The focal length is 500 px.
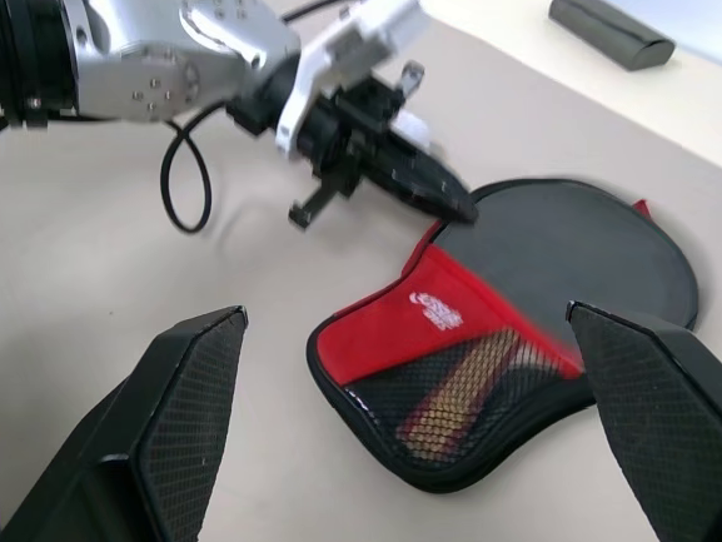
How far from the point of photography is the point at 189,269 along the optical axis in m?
0.34

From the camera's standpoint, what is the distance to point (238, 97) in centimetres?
29.1

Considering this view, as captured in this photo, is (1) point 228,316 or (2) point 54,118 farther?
(2) point 54,118

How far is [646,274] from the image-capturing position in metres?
0.35

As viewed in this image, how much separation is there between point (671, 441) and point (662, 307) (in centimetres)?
30.7

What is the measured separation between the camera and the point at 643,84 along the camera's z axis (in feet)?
1.76

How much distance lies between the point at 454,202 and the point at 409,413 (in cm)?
12.3

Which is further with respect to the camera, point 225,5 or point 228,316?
point 225,5

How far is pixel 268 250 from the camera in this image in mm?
348

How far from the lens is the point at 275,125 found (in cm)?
29.4

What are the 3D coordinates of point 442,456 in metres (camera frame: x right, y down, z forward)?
(0.044, 0.099, 0.263)

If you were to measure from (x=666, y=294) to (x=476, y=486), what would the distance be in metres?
0.20

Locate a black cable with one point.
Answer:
(193, 185)

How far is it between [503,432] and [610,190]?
9.82 inches

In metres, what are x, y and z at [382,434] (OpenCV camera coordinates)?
(0.012, 0.090, 0.269)

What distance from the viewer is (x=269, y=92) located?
0.28m

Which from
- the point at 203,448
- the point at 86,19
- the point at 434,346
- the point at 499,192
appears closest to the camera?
the point at 203,448

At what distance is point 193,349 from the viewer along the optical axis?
2.99 inches
